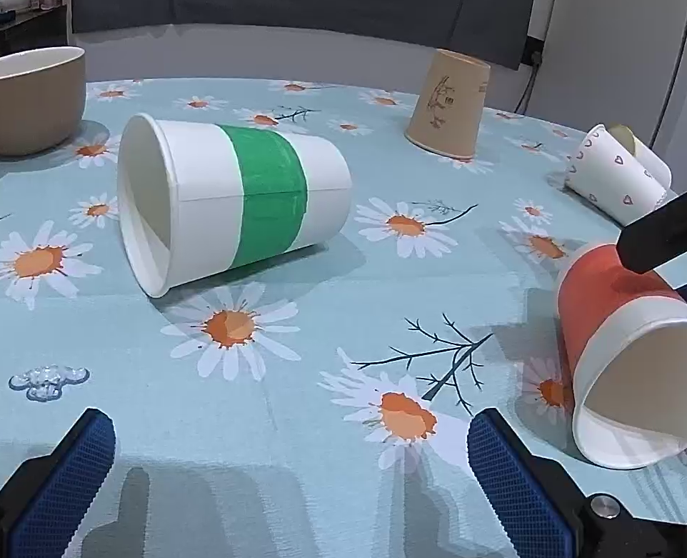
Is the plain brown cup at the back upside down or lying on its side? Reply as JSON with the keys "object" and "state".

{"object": "brown cup", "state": "upside down"}

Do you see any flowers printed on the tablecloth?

Yes, the tablecloth has white daisies with orange centres printed on it.

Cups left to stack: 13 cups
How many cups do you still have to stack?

I still have 13 cups left to stack.

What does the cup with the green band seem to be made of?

Paper or thin card

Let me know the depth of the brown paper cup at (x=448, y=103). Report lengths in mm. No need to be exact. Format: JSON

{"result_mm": 351}

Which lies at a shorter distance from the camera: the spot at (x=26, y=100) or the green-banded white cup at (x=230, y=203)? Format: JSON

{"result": "green-banded white cup"}

